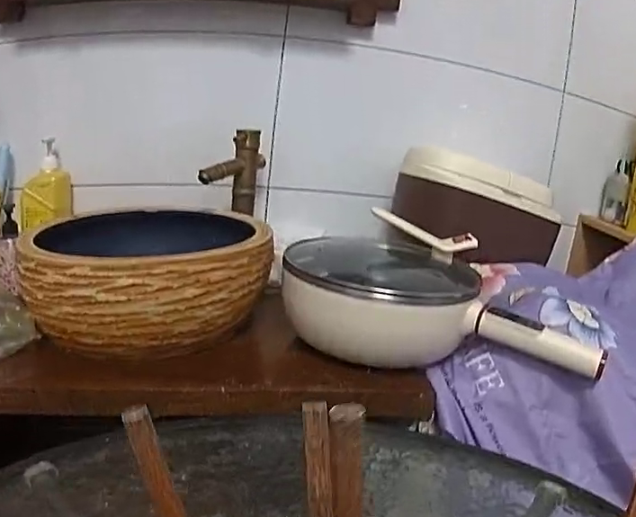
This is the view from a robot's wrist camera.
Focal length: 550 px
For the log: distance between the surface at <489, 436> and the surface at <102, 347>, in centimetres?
51.6 centimetres

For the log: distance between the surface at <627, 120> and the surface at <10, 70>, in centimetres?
130.9 centimetres

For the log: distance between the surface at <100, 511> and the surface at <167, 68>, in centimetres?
80.8 centimetres

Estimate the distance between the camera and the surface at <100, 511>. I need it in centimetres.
41.4 centimetres

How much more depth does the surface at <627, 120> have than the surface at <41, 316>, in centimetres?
46.1 centimetres

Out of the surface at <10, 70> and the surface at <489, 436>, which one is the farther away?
The surface at <10, 70>

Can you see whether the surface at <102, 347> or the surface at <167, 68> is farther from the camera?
The surface at <167, 68>

